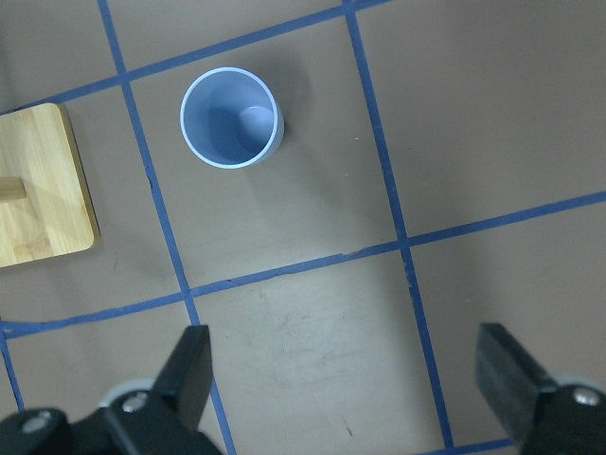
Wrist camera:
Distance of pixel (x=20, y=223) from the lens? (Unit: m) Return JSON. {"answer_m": 0.472}
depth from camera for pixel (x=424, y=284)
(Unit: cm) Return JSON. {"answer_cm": 45.3}
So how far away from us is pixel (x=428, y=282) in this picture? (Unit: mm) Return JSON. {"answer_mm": 452}
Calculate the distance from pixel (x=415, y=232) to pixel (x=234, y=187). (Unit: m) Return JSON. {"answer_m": 0.190}
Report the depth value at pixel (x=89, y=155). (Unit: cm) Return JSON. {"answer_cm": 46.7}
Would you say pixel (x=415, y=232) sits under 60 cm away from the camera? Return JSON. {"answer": true}
